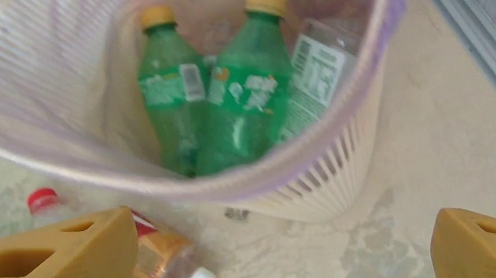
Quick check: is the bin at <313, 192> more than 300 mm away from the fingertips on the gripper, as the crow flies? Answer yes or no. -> No.
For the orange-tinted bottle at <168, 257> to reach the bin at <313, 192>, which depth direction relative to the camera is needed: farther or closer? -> closer
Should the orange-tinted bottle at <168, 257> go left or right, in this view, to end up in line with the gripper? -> right
